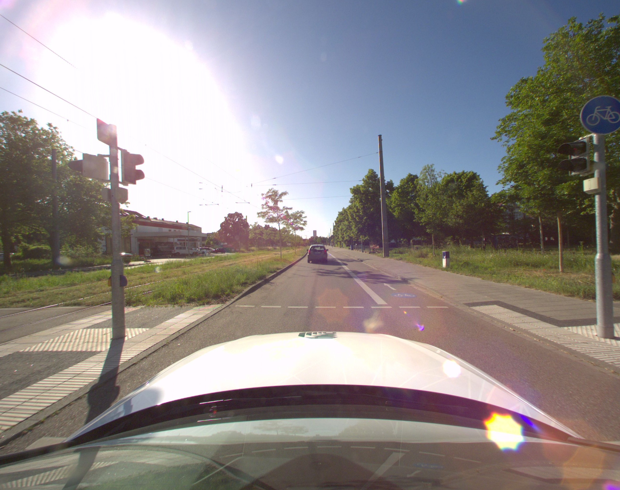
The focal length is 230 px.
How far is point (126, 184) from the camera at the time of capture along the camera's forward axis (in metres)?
4.08

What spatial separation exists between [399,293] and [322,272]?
6.01 m

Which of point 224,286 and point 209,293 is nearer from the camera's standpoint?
point 209,293

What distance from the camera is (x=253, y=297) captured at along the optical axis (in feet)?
22.4

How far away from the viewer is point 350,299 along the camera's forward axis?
21.4 feet

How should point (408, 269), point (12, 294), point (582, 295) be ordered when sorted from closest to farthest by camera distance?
point (582, 295) < point (12, 294) < point (408, 269)

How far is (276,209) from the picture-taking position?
17.9 m

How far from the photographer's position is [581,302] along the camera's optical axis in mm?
5225

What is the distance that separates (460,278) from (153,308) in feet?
33.5

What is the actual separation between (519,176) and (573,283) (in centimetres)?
428

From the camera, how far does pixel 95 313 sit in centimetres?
553

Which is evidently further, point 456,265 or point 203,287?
point 456,265

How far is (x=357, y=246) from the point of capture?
46035 mm

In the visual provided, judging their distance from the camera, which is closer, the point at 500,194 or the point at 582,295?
the point at 582,295

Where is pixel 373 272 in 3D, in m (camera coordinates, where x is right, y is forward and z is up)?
(3.23, 12.73, -1.58)

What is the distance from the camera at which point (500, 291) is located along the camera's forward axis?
665 centimetres

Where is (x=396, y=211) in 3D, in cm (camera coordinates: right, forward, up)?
(1285, 3615, 501)

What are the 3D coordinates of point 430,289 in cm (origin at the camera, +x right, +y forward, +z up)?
(373, 744, -146)

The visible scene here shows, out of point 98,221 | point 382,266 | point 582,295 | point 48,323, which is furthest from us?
point 98,221

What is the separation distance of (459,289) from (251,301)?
6.35 meters

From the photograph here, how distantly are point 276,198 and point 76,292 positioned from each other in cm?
1364

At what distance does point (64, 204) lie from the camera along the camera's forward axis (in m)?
25.3

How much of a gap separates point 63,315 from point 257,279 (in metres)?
5.45
